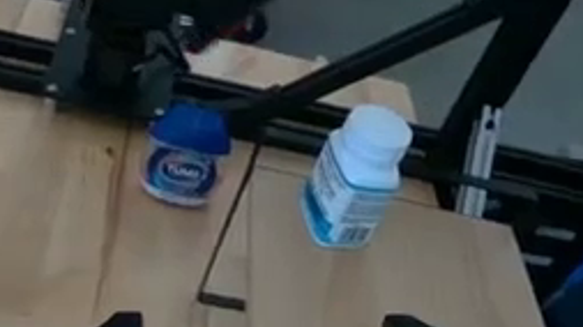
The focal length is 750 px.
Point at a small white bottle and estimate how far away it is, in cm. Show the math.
Position in the image: (351, 187)
Opposite edges: (322, 245), (389, 111)
Apparent span = √((389 − 322)² + (245 − 111)²) = 150 px
Actual span ≈ 9.4 cm
Distance = focal length × actual span ÷ apparent span = 750 × 9.4 ÷ 150 = 47.0 cm
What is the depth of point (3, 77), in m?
0.76
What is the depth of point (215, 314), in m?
0.62
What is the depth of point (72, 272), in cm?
61.3
